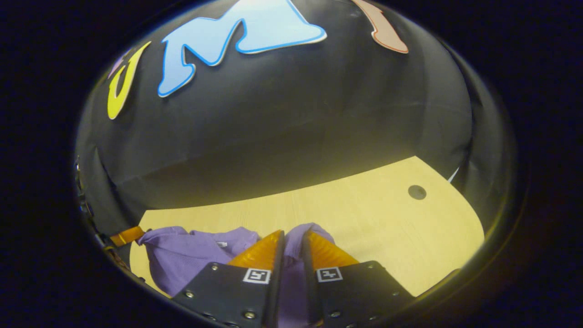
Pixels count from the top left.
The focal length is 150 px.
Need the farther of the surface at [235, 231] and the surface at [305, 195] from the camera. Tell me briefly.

The surface at [305, 195], it's more distant.

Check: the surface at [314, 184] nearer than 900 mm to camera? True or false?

True

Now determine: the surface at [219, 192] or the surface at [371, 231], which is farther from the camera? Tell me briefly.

the surface at [219, 192]

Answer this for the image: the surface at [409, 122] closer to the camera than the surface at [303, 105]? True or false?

False

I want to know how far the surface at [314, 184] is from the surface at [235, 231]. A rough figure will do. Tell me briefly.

It comes to 221 mm.

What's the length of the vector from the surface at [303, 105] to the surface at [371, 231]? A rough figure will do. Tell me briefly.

Straight line: 279 mm.

